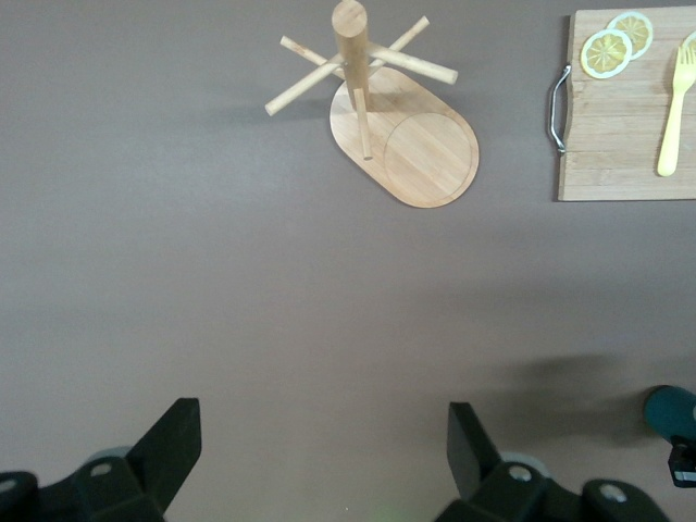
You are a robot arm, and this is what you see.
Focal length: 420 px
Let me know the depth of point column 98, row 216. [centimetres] 61.2 cm
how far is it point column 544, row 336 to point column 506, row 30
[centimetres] 42.8 cm
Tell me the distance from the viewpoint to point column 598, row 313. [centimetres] 61.1 cm
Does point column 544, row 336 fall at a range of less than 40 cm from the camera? No
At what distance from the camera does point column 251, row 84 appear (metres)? 0.574 m
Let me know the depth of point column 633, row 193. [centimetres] 56.7 cm
